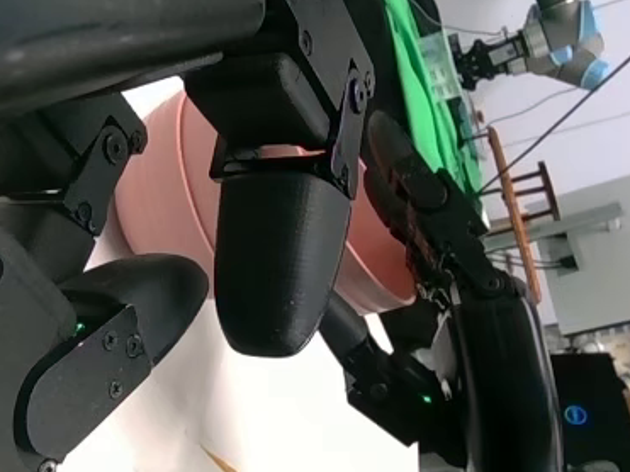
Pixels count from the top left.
From where the picture was taken, the point at (432, 104) is about 44.3 inches away.
Looking through the camera, the point at (629, 279) is about 66.1 inches away.
Between the point at (396, 168) and the point at (391, 469), the one lying at greater depth is the point at (391, 469).
The picture puts the point at (573, 168) at a depth of 97.4 inches.
The point at (501, 51) has a depth from the camera of 57.3 inches.
